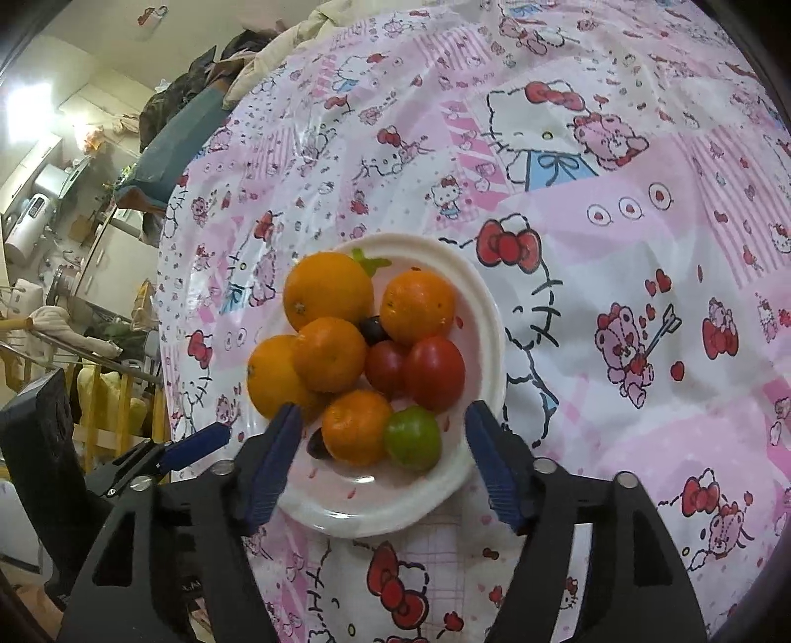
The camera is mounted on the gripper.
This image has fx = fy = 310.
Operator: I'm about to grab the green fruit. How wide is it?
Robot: About 30 mm
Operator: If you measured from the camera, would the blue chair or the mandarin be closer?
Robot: The mandarin
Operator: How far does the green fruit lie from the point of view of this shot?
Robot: About 139 mm
